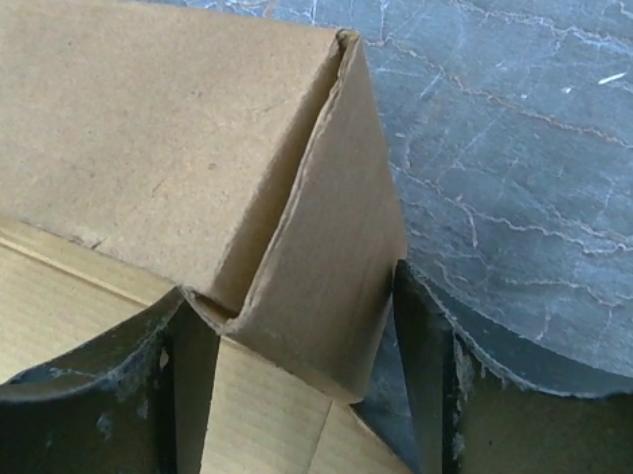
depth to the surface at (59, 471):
6 centimetres
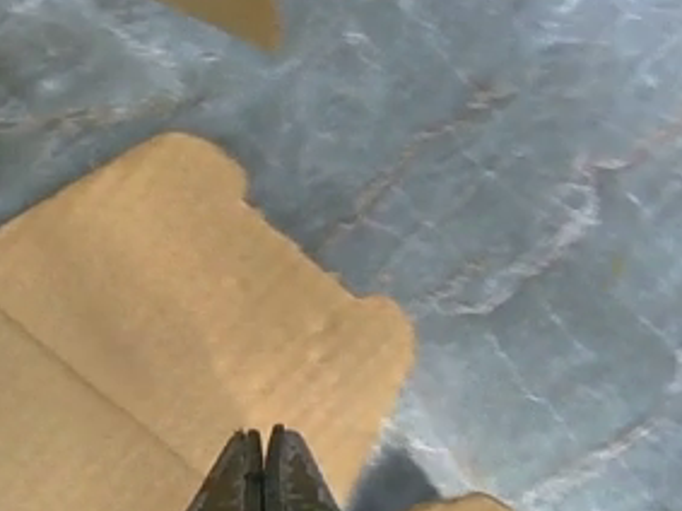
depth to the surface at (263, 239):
18 centimetres
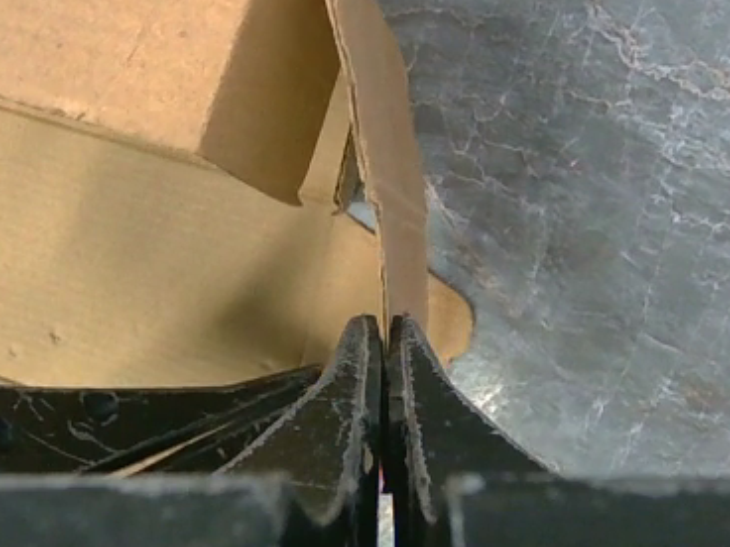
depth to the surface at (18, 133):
24 centimetres
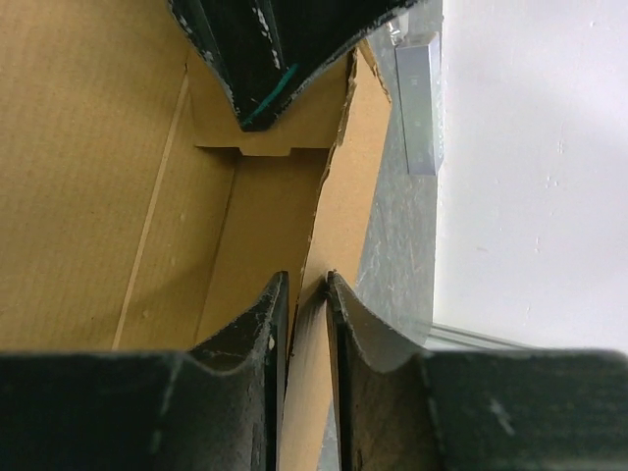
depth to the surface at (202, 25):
12 centimetres
